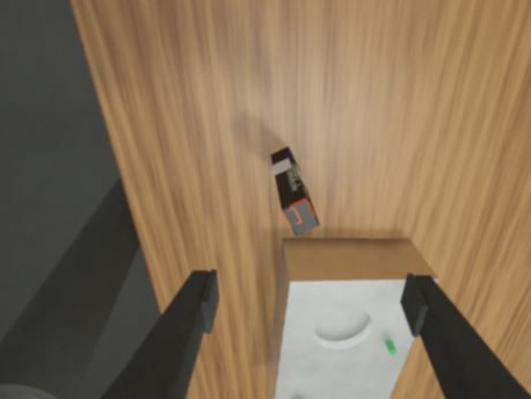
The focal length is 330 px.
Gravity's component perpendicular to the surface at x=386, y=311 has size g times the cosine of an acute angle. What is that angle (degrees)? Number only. 0
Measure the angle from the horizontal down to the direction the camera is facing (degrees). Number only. 60
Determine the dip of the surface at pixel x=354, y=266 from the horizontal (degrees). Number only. 90
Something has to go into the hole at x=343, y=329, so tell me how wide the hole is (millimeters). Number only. 48
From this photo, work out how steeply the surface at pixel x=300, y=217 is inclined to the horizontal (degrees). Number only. 0
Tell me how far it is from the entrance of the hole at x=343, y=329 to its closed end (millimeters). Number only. 8
